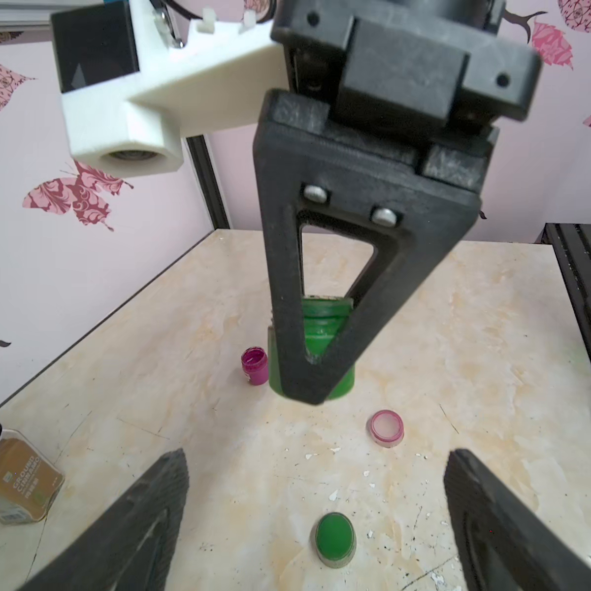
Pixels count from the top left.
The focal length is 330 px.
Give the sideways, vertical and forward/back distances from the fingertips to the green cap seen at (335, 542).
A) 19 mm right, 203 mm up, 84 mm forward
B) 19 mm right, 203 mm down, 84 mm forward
B
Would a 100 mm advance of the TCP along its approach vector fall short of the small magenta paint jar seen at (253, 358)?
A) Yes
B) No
A
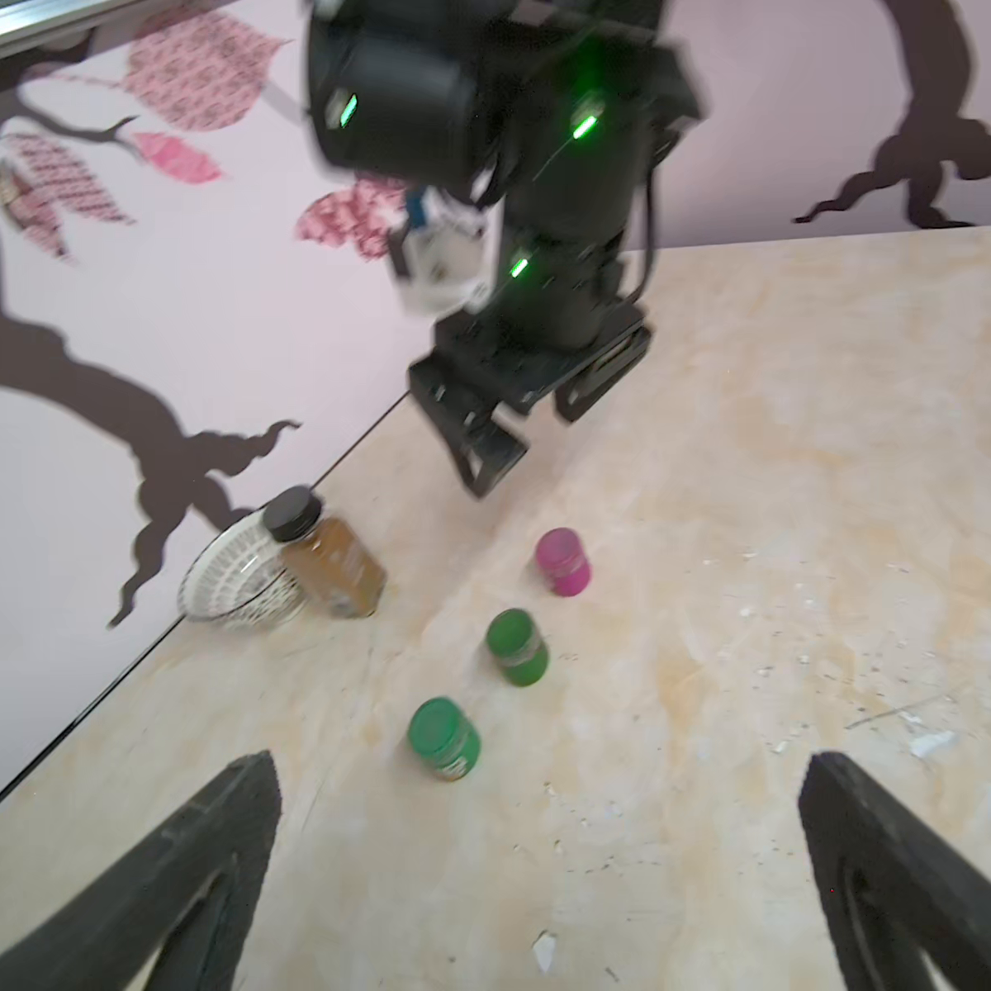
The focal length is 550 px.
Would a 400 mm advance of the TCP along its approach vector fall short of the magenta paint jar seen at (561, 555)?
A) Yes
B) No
B
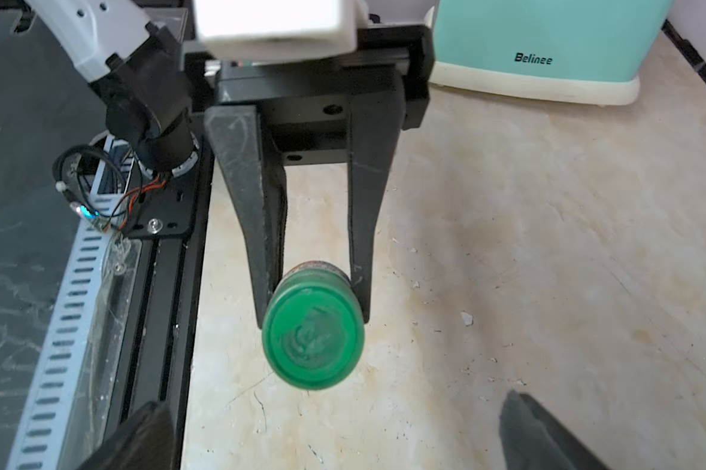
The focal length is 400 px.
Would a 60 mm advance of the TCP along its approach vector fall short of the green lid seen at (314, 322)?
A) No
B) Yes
A
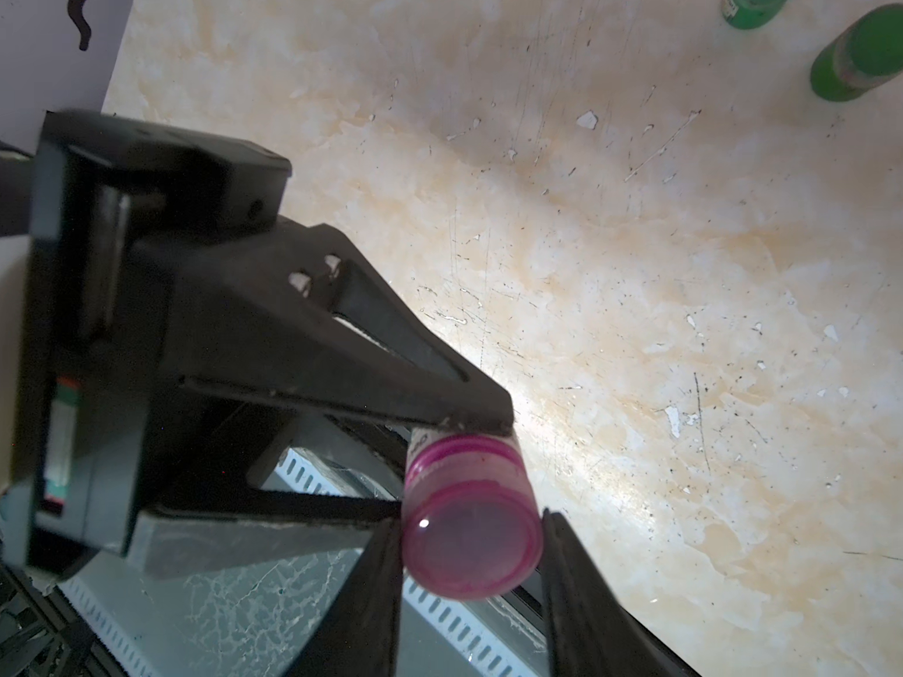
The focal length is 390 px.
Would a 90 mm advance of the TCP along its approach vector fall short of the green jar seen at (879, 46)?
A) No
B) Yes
B
